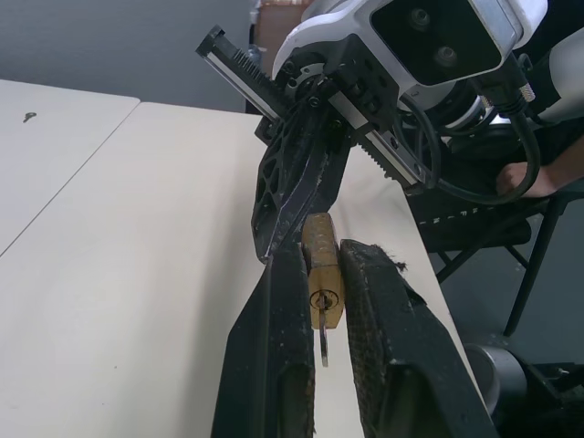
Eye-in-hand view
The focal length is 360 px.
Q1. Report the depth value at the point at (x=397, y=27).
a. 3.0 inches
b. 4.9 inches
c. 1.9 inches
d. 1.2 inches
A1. b. 4.9 inches

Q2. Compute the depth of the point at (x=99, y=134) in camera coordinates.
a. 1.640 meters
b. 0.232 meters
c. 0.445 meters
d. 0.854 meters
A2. c. 0.445 meters

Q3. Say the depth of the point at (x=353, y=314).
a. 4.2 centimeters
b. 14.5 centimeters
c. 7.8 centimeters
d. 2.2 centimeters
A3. c. 7.8 centimeters

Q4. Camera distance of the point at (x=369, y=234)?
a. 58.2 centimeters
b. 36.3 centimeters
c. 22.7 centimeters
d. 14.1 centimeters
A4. b. 36.3 centimeters

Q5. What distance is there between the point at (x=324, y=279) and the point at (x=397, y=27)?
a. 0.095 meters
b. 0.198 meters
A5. a. 0.095 meters

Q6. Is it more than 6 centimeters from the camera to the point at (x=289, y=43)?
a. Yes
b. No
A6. a. Yes

